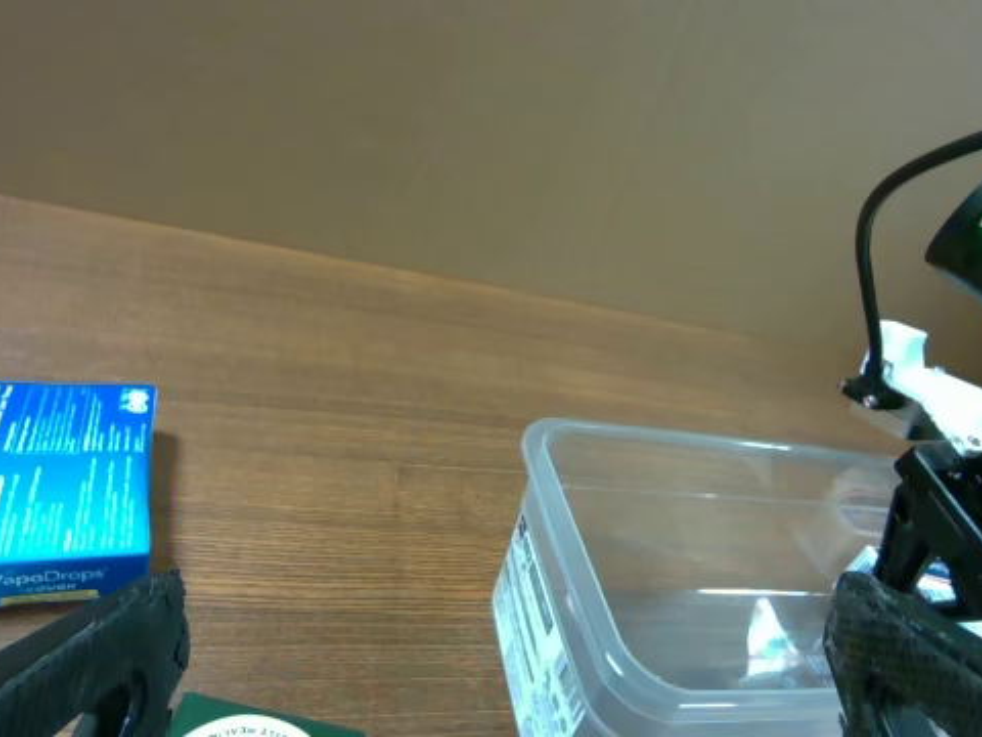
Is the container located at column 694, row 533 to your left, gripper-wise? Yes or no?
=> No
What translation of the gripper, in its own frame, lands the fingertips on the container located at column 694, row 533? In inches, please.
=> Right 3.6 inches / down 5.7 inches / forward 7.4 inches
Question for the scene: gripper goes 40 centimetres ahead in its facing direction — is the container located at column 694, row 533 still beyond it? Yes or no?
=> No
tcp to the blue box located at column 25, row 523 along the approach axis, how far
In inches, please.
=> 4.9 inches
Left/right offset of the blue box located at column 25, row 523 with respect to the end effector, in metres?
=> Left 0.182 metres
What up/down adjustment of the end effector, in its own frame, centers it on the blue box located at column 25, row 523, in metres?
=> Down 0.089 metres
